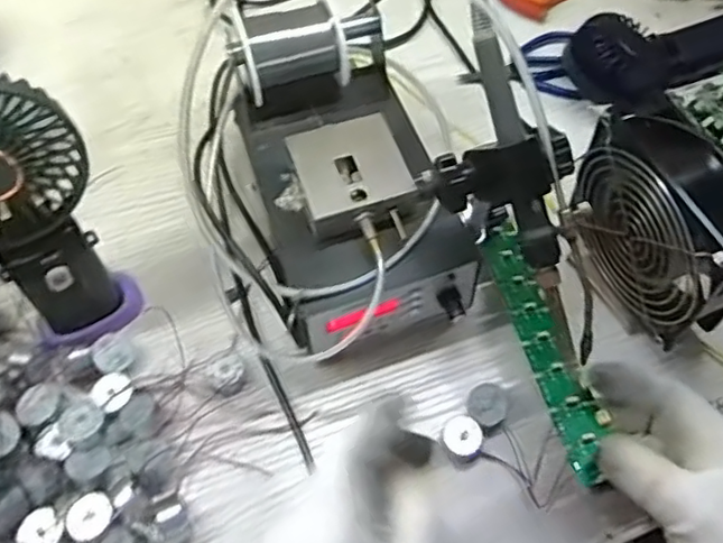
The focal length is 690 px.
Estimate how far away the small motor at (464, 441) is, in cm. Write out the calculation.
Edges: (462, 414), (462, 461)
Physical span: about 2.8 cm
Span in the image = 461 - 414 = 47 px
Depth = focal length * physical span / span in the image = 690 * 2.8 / 47 = 41.1 cm
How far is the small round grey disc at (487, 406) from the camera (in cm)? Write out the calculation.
Edges: (487, 382), (487, 431)
Physical span: about 3.0 cm
Span in the image = 431 - 382 = 49 px
Depth = focal length * physical span / span in the image = 690 * 3.0 / 49 = 42.2 cm
